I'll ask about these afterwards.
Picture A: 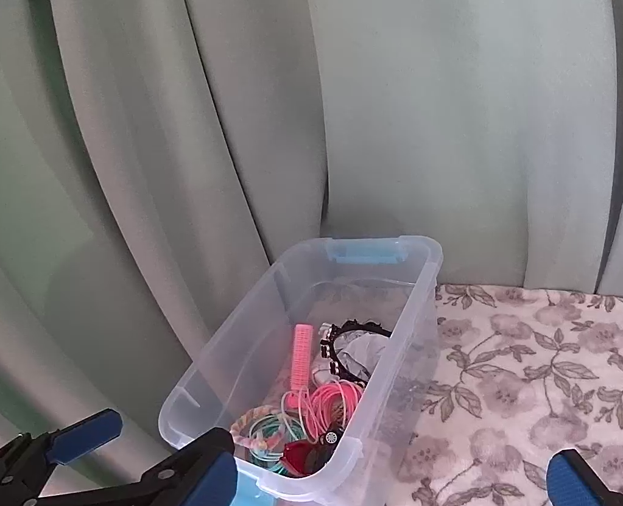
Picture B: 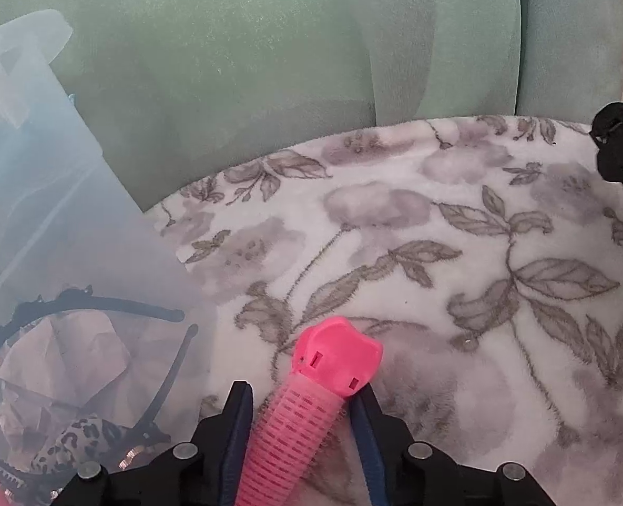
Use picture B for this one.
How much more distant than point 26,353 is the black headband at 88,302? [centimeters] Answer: about 2.7 cm
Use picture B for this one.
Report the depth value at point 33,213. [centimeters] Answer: about 6.3 cm
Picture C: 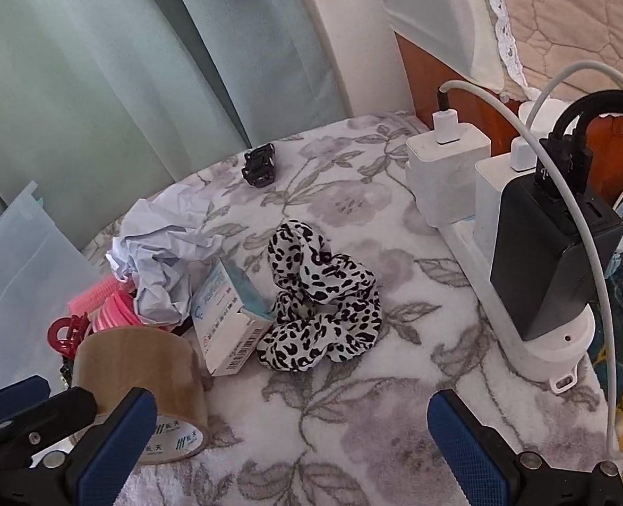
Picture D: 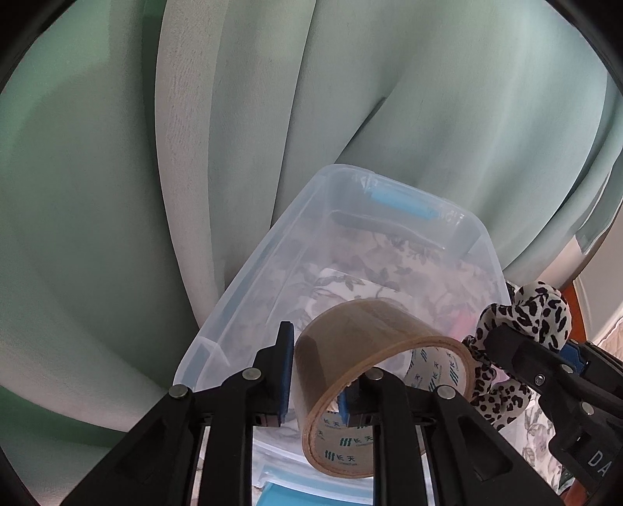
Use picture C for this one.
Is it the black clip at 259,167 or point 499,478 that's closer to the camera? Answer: point 499,478
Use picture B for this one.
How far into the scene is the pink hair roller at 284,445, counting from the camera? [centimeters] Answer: about 8.8 cm
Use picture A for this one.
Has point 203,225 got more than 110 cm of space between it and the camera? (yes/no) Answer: no
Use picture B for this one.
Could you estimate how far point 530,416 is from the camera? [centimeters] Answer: about 8.6 cm
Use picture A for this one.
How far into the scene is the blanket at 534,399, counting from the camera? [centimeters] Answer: about 34.2 cm
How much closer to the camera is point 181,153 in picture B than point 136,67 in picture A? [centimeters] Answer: 13.0 cm
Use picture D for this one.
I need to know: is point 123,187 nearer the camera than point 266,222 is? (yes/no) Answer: yes
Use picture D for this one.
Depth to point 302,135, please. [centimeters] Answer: about 27.2 cm
